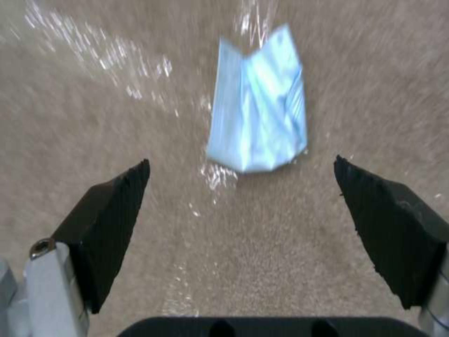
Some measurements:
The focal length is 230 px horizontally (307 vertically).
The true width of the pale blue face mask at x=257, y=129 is 3.4in.
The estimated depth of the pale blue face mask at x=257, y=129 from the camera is 8.7in.
